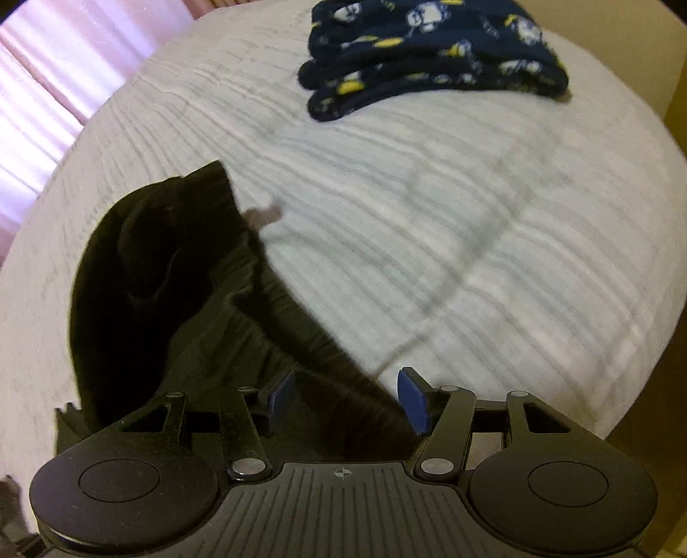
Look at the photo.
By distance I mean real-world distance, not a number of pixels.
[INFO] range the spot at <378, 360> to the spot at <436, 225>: 109 millimeters
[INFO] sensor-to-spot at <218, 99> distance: 438 millimeters
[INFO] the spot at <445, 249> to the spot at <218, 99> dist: 468 millimeters
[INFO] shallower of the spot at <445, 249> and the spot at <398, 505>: The spot at <398, 505>
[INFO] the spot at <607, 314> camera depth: 169 millimeters
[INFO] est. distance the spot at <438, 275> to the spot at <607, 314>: 132 millimeters
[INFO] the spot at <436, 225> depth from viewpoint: 232 millimeters
